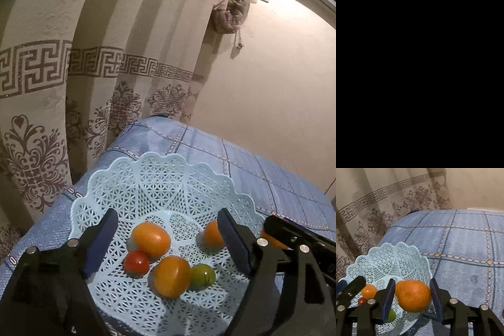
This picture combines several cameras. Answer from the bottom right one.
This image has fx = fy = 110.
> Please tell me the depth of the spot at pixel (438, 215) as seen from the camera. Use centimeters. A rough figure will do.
Roughly 42 cm.
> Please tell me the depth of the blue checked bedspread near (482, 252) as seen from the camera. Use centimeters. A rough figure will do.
Roughly 22 cm.
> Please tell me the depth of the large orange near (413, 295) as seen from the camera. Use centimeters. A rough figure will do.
Roughly 10 cm.
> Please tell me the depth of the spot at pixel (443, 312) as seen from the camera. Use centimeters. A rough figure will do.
Roughly 7 cm.
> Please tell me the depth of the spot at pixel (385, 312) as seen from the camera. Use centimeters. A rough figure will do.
Roughly 7 cm.
